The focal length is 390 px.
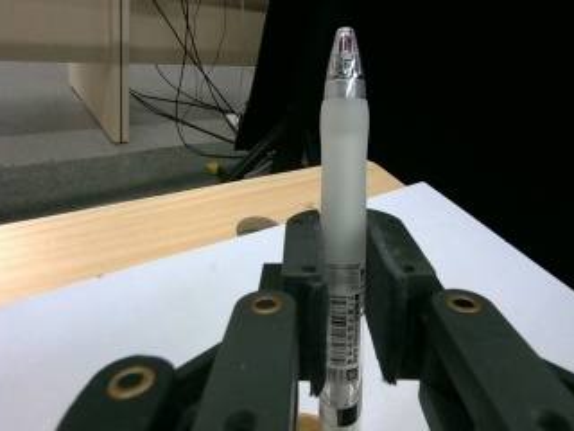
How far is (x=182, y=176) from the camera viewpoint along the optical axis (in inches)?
62.25

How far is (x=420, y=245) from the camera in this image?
396mm

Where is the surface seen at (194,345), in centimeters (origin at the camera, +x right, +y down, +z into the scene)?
(-5.8, 8.3, 25.1)

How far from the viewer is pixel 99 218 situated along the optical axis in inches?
13.73

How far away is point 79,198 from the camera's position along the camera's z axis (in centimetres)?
134.1

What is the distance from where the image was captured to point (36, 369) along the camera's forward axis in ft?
0.718

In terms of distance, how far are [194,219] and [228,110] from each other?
1.790 m

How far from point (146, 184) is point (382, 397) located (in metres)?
1.393

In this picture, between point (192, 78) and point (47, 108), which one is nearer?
point (47, 108)

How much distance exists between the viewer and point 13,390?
20.8 cm

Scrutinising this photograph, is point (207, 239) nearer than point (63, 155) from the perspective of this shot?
Yes

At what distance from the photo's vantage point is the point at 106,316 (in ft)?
0.830

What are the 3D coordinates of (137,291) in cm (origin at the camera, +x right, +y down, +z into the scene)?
(-10.3, 5.2, 27.4)

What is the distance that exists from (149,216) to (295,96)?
3.277ft

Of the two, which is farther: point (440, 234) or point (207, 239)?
point (440, 234)

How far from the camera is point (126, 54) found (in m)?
1.436

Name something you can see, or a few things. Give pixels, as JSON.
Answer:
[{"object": "frosted pen", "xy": [341, 200]}]

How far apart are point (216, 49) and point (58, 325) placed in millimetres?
1615
